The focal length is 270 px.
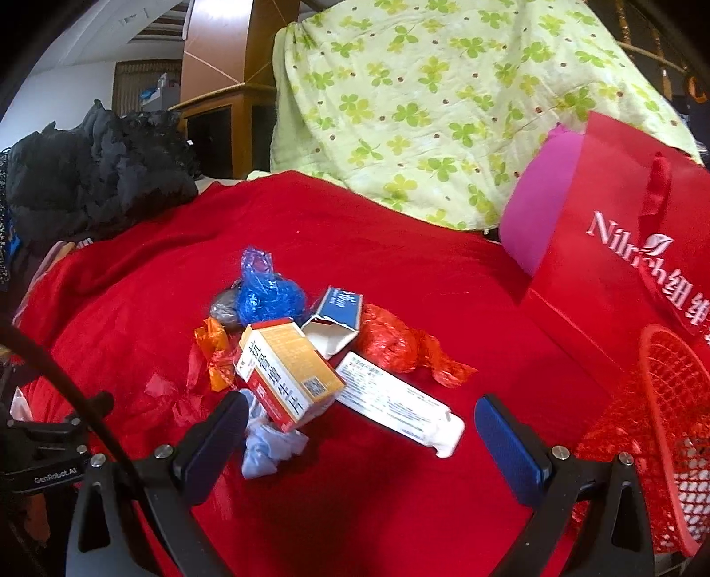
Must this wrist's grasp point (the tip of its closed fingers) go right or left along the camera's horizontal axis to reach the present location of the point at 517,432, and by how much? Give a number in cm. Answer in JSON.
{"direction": "right", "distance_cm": 5.2}

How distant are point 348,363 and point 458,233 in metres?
0.541

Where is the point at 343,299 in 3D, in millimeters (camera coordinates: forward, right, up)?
(257, -16, 13)

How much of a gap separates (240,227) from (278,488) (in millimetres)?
553

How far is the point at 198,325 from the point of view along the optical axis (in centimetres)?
30.5

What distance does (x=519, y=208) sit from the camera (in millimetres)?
496

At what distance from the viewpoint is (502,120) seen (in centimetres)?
62.0

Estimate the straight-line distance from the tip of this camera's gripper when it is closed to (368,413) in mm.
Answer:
82

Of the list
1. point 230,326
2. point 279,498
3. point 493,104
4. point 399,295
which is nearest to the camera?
point 279,498

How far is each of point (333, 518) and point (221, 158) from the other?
1149mm

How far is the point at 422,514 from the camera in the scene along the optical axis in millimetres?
156

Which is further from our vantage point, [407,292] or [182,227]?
[182,227]

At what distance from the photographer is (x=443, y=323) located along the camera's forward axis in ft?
1.092

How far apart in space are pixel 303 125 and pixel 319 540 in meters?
1.148

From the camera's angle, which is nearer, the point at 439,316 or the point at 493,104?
the point at 439,316

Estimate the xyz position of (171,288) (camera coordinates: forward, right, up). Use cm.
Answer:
(36.5, -30.4, 4.0)

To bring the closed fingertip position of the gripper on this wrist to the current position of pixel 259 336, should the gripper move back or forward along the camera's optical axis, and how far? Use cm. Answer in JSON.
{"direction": "forward", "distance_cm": 5.9}

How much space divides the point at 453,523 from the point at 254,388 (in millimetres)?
182

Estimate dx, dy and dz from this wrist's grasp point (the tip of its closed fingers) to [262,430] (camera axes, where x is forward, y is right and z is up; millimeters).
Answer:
(45, -71, -48)

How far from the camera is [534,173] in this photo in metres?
0.448

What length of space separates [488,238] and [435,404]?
0.700 metres

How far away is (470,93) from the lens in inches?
25.52

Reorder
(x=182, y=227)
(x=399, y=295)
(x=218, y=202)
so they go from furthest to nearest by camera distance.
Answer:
(x=218, y=202)
(x=182, y=227)
(x=399, y=295)

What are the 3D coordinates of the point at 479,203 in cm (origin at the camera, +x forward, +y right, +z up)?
(74.4, 37.1, 34.3)

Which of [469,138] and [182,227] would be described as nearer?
[182,227]

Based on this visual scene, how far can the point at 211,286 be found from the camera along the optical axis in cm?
37.7

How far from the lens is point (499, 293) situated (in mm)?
393
